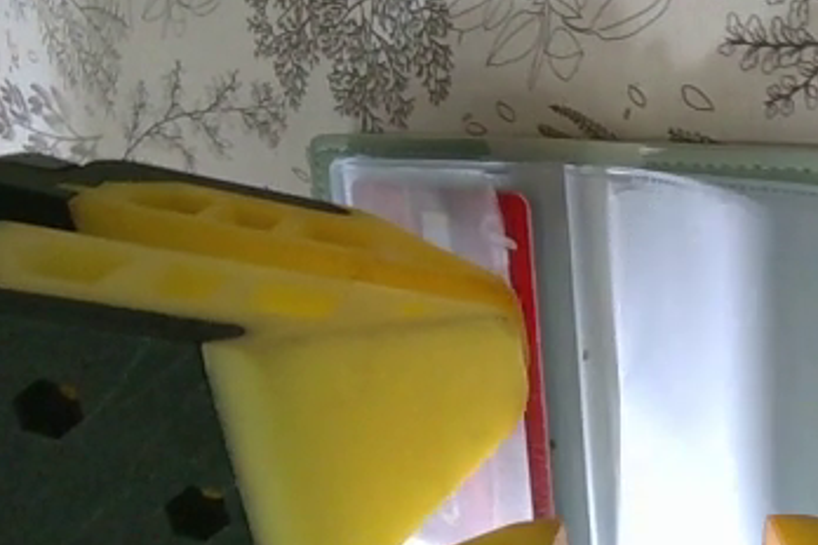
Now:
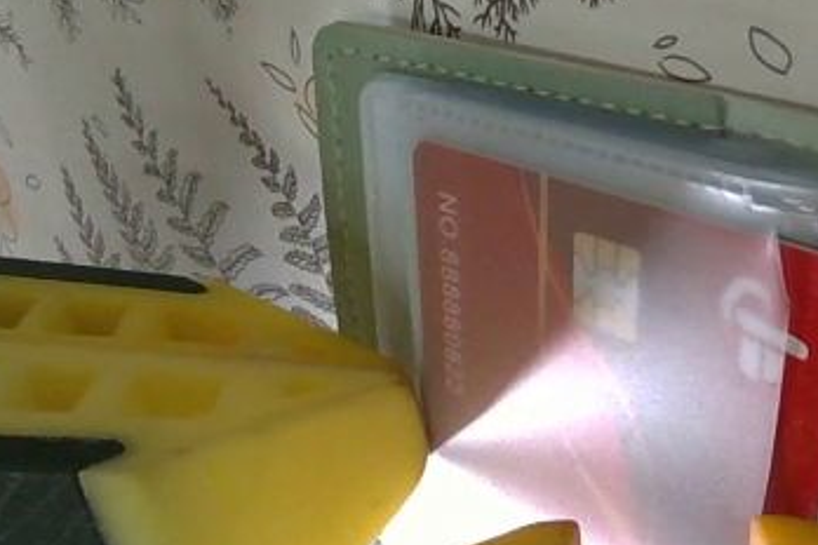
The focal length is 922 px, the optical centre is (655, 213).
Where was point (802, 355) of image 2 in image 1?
[514, 247]
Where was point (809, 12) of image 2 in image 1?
[516, 90]
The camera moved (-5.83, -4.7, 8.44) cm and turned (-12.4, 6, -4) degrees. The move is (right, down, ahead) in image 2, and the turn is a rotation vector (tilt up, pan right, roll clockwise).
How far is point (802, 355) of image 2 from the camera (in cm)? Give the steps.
Match in image 1: (514, 247)
Lens distortion: small
Without the rotation = (514, 247) rotated by (12.4, -6, 4) degrees = (415, 30)
Shift in x = 415 − 802 = -387 px
Pixels from centre = 415 − 655 = -240 px
Depth = (focal length × move right − pixels from centre × move ahead) ÷ shift = (922 × (-5.83) − (-240) × 8.44) ÷ (-387) = (-5375.26 − (-2025.6)) ÷ (-387) = -3349.66 ÷ (-387) = 8.7 cm
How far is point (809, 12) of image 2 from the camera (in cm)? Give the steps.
Match in image 1: (516, 90)
Lens distortion: small
Without the rotation = (516, 90) rotated by (12.4, -6, 4) degrees = (421, -142)
Shift in x = 421 − 809 = -388 px
Pixels from centre = 421 − 655 = -234 px
Depth = (focal length × move right − pixels from centre × move ahead) ÷ shift = (922 × (-5.83) − (-234) × 8.44) ÷ (-388) = (-5375.26 − (-1974.96)) ÷ (-388) = -3400.3 ÷ (-388) = 8.8 cm
